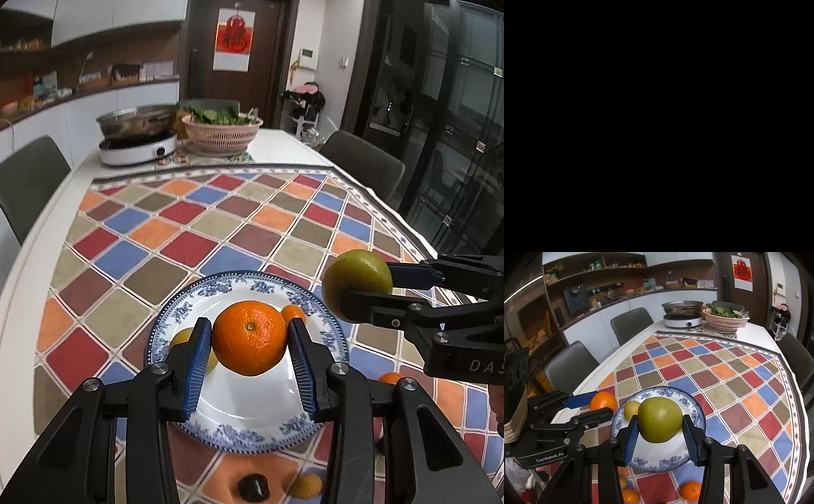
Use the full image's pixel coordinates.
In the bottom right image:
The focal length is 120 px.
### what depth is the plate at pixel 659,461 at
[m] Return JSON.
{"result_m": 0.197}

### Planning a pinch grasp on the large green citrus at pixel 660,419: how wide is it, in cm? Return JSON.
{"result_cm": 4.3}

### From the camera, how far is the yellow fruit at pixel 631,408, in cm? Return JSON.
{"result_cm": 25.4}

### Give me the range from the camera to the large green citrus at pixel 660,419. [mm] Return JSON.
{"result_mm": 102}

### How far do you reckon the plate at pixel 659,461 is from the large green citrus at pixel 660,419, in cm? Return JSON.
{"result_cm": 15.0}

